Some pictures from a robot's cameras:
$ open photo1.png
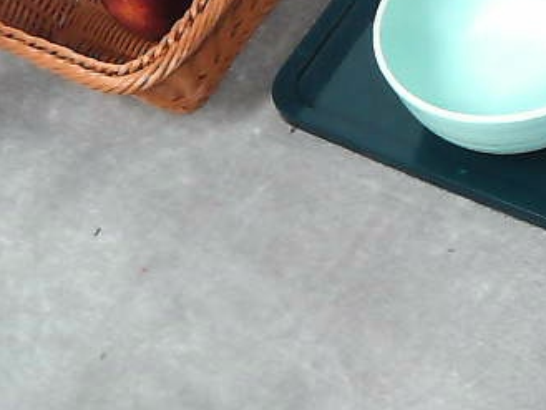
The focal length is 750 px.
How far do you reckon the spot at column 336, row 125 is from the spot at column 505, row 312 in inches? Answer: I'd say 5 inches.
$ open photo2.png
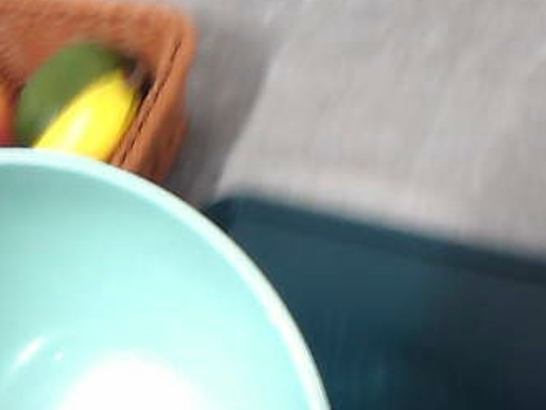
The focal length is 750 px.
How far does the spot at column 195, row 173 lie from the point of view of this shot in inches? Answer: Estimated at 18 inches.
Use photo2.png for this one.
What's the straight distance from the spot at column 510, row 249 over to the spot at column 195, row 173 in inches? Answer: They're about 8 inches apart.
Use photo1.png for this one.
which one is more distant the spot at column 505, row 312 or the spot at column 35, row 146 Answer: The spot at column 35, row 146 is the more distant one.
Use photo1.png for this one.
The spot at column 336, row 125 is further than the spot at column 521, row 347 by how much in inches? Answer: I'd say 4 inches.
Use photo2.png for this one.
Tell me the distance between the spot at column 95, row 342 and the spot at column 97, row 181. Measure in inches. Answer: Straight line: 2 inches.
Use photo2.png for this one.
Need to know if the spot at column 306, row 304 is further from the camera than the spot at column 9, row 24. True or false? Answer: false
